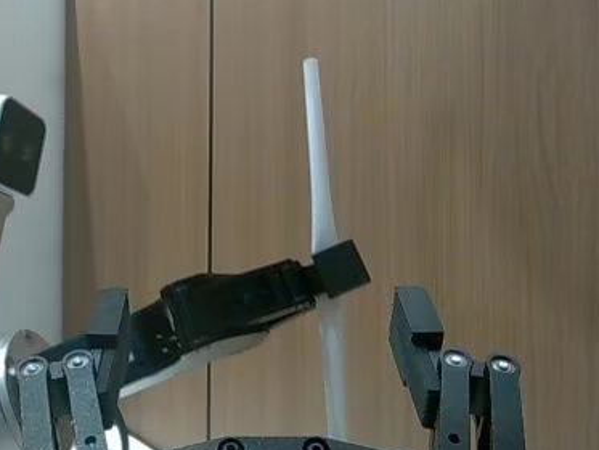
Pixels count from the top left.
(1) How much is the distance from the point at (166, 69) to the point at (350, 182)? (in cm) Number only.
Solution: 28.3
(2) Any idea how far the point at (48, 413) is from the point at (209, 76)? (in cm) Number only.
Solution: 50.2
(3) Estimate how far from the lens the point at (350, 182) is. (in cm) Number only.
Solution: 48.9
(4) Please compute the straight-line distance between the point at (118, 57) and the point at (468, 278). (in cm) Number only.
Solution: 50.7
